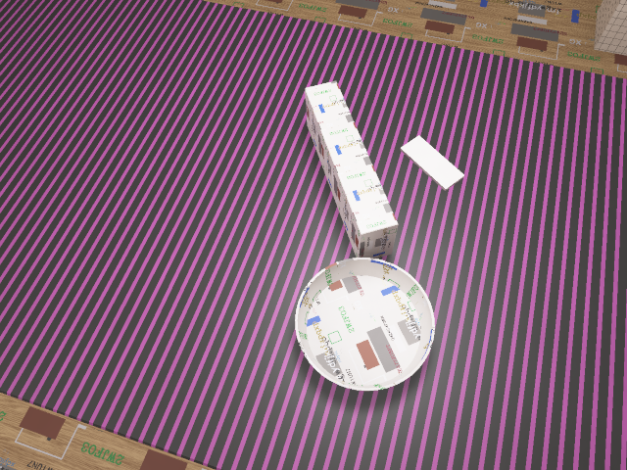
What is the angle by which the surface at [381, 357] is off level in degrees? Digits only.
0
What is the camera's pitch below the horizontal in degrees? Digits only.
61
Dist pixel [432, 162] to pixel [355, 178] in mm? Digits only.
137
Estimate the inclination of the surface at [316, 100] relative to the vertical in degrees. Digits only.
89
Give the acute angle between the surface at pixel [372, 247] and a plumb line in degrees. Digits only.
0
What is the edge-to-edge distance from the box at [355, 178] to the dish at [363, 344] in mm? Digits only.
6
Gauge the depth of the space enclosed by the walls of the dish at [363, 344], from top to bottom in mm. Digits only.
24
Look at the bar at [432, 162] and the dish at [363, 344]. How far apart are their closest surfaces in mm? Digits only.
133
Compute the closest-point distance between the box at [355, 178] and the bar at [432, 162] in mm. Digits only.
61
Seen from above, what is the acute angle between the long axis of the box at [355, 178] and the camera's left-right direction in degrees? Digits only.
74
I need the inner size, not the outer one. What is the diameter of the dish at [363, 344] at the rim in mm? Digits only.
135
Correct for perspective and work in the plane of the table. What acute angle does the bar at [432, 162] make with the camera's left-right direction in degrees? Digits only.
52
